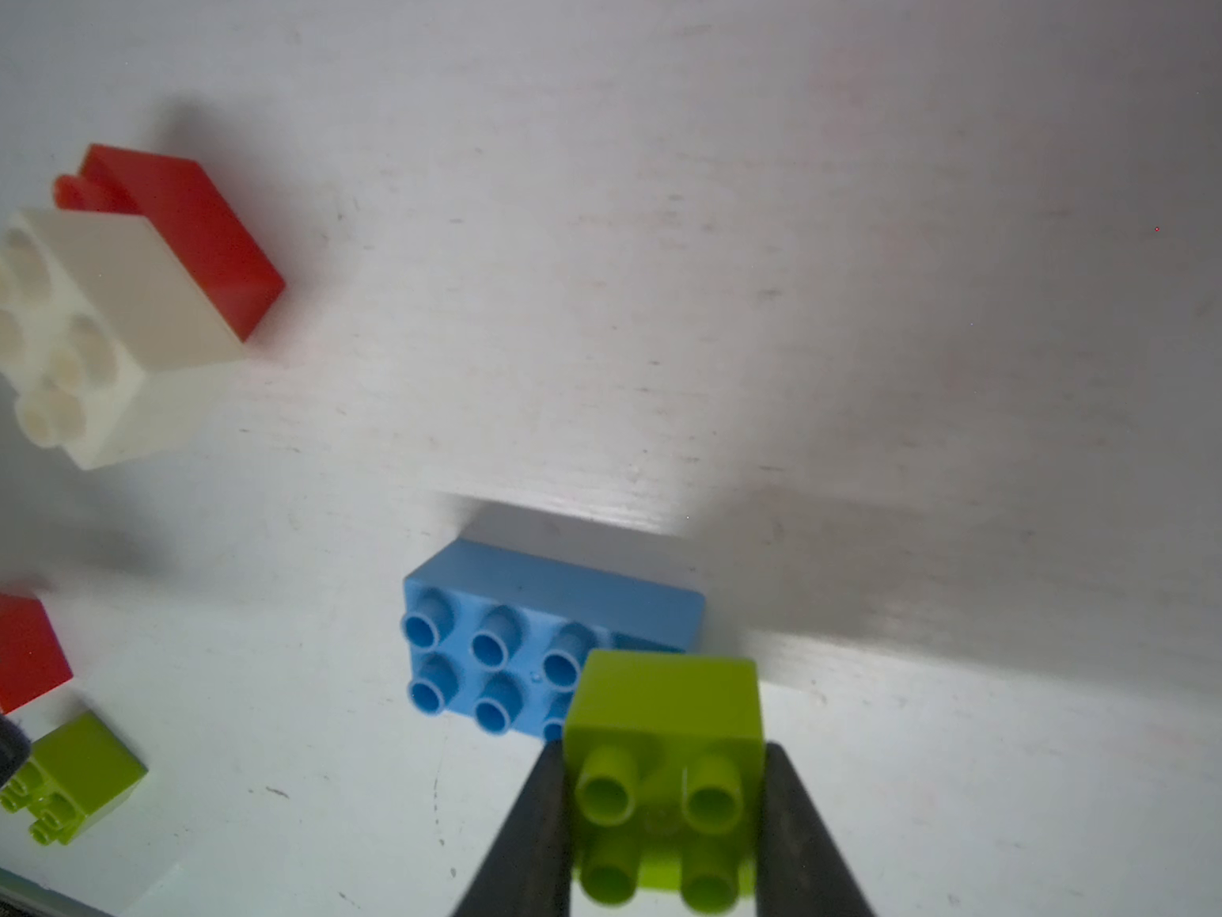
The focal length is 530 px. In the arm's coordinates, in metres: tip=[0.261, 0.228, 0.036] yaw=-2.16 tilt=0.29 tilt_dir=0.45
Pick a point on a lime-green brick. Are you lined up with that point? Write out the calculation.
Lime-green brick: at (665, 705)
Going straight down, the gripper lands at: (659, 774)
Offset right in the image ≈ 0.001 m
Offset up in the image ≈ 0.016 m
Image right, in the arm's axes = (cos(yaw), sin(yaw)) = (cos(-2.16), sin(-2.16)) = (-0.556, -0.831)
Image up, in the arm's axes = (-sin(yaw), cos(yaw)) = (0.831, -0.556)
Move = offset right × image right + offset up × image up = 0.001 × (-0.556, -0.831) + 0.016 × (0.831, -0.556) = (0.013, -0.010) m
New position = tip + move = (0.261, 0.228) + (0.013, -0.010) = (0.274, 0.218) m
Distance to move = √(0.013² + (-0.010)²) = 0.016 m
Lined up (within 0.02 m)? 0.016 < 0.02, so yes
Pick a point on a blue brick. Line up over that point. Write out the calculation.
Blue brick: at (536, 598)
Going straight down, the gripper lands at: (659, 774)
Offset right in the image ≈ -0.032 m
Offset up in the image ≈ 0.019 m
Image right, in the arm's axes = (cos(yaw), sin(yaw)) = (cos(-2.16), sin(-2.16)) = (-0.556, -0.831)
Image up, in the arm's axes = (-sin(yaw), cos(yaw)) = (0.831, -0.556)
Move = offset right × image right + offset up × image up = -0.032 × (-0.556, -0.831) + 0.019 × (0.831, -0.556) = (0.034, 0.016) m
New position = tip + move = (0.261, 0.228) + (0.034, 0.016) = (0.295, 0.244) m
Distance to move = √(0.034² + 0.016²) = 0.038 m
Already lined up (within 0.02 m)? 0.038 ≥ 0.02, so no
